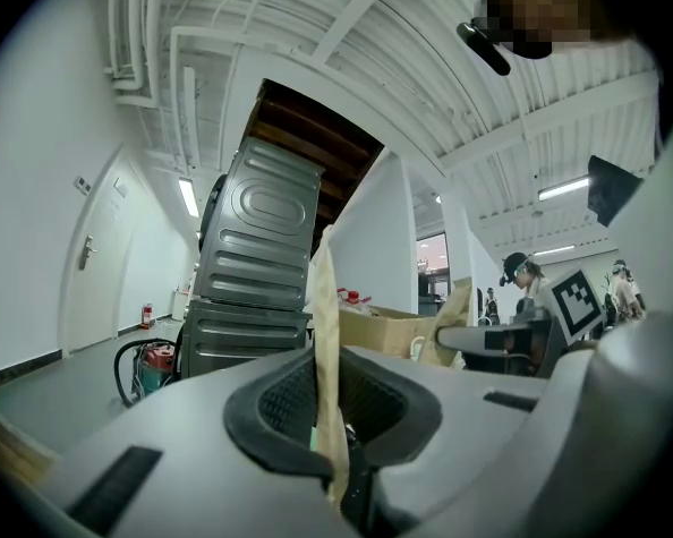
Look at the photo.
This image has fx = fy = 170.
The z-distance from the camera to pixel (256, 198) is 691 mm.
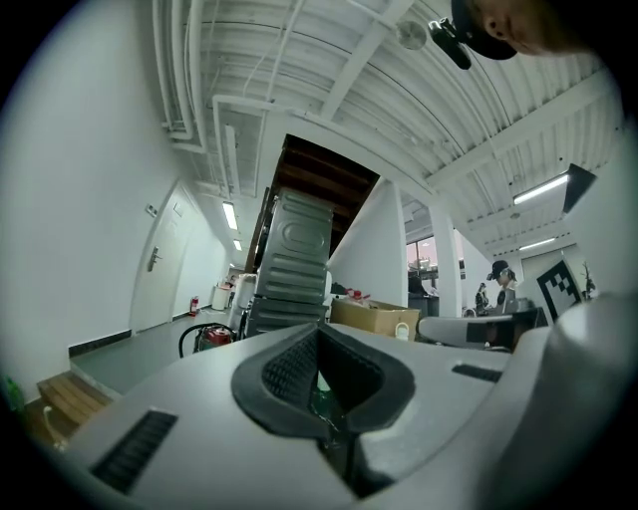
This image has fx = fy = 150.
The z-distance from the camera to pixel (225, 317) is 3265 mm.
